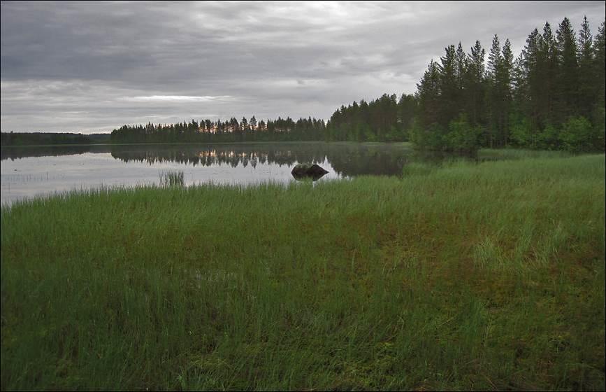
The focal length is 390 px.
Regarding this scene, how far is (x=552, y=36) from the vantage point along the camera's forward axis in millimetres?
20062

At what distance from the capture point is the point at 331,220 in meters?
10.5

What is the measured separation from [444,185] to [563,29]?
27.5 feet

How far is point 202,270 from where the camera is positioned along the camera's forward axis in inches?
258

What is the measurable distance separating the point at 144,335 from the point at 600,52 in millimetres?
6102

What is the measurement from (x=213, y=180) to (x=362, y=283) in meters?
12.0

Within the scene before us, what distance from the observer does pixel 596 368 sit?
3.99 m

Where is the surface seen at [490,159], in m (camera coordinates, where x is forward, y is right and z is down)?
(29.27, 13.92, -2.68)

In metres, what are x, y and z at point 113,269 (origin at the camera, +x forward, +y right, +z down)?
(5.86, -2.82, 1.09)

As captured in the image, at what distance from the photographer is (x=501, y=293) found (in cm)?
611

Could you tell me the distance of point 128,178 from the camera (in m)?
16.7

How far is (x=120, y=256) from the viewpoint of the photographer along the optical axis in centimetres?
665

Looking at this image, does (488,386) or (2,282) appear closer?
(2,282)

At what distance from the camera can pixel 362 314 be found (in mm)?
4973

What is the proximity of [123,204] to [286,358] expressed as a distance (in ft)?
29.0

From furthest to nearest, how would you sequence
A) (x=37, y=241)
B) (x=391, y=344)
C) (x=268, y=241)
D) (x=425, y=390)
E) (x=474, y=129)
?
(x=474, y=129)
(x=268, y=241)
(x=37, y=241)
(x=391, y=344)
(x=425, y=390)

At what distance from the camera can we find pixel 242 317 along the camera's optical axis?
4.70 m

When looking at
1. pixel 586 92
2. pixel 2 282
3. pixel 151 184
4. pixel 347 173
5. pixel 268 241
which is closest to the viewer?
pixel 2 282

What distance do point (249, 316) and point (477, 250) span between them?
5.01 meters

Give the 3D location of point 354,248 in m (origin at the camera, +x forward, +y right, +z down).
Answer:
(8.33, 1.09, 1.12)

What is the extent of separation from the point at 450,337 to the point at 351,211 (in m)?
6.83

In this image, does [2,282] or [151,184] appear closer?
[2,282]

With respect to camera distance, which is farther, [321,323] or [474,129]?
[474,129]
